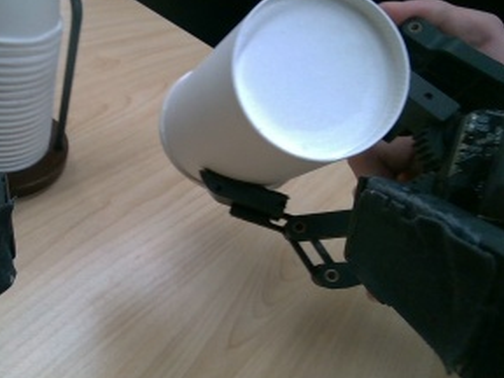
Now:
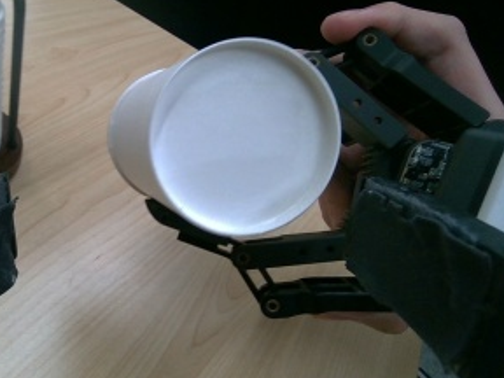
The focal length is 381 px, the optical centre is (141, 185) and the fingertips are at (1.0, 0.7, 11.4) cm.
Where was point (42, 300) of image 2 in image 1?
[85, 294]
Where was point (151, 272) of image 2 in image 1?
[189, 273]
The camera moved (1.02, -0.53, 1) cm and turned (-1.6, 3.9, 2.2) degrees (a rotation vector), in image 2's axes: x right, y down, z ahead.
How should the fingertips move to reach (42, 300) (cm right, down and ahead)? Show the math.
In image 1: (85, 294)
Lens distortion: small
With the camera's turn undone = (85, 294) rotated by (1.6, -3.9, -2.2) degrees = (63, 286)
Disparity in x = 63 - 42 = 21 px
Pixels from centre = 63 - 141 = -78 px
Depth = (focal length * move right - pixels from centre * move ahead) / disparity = (381 * 1.02 - (-78) * 1) / 21 = (388.62 - (-78)) / 21 = 466.62 / 21 = 22.2 cm
Right of the camera = (x - centre x) * depth / focal length = (42 - 141) * 22.2 / 381 = -5.8 cm
Down from the camera = (y - centre y) * depth / focal length = (300 - 185) * 22.2 / 381 = 6.7 cm
Offset = (right, down, depth) - fingertips = (-5.8, 6.7, 22.2) - (1.0, 0.7, 11.4) = (-6.8, 6.0, 10.8) cm
Is that point where the fingertips would close? no
